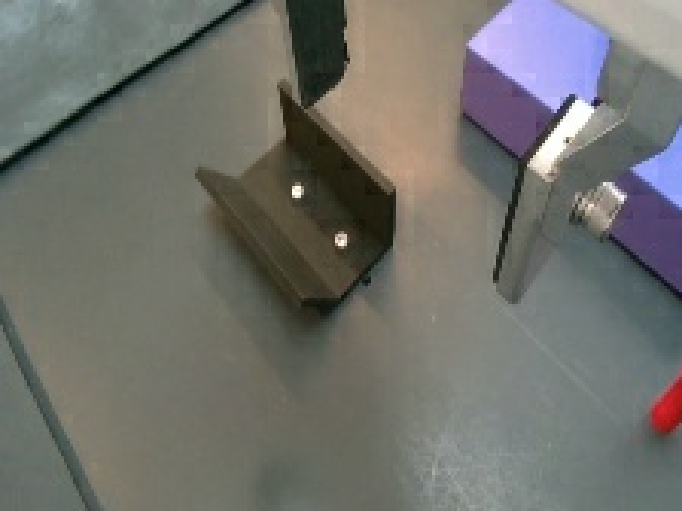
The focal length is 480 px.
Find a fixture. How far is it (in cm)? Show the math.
Pixel: (305, 220)
Edge pixels: (259, 160), (369, 270)
Apparent size = sqrt((369 - 259)^2 + (270 - 160)^2) = 156 px
Real size: about 11.9 cm
Depth = focal length * real size / apparent size = 480 * 11.9 / 156 = 36.6 cm
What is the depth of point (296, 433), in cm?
29.7
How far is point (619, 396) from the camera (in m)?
0.307
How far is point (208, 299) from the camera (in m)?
0.338
